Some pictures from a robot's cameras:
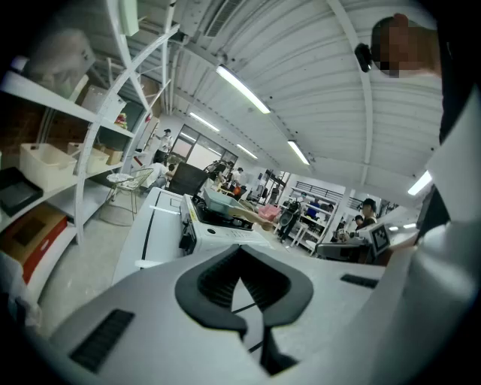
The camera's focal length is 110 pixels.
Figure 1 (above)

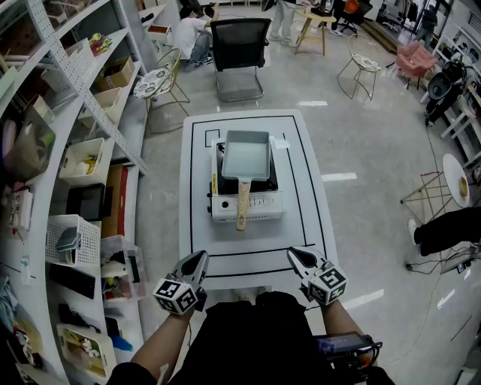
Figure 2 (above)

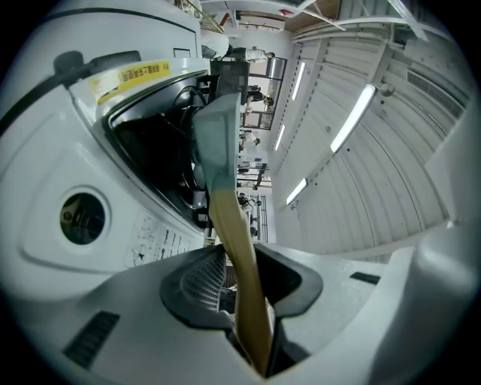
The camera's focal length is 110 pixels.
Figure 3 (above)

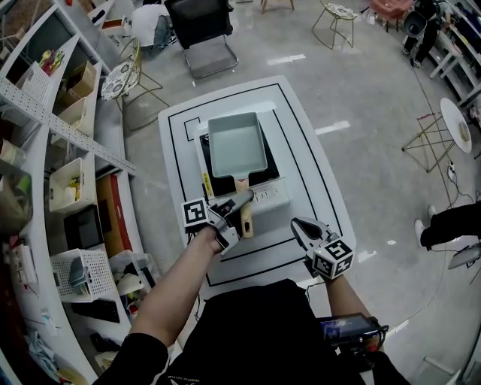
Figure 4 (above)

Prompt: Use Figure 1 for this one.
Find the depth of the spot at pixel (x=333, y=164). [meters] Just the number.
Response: 2.91

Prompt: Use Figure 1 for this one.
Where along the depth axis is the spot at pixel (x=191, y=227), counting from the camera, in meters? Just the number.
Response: 0.27

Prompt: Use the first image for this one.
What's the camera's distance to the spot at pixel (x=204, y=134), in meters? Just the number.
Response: 4.45

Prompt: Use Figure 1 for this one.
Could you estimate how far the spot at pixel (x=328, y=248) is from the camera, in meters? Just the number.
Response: 0.19

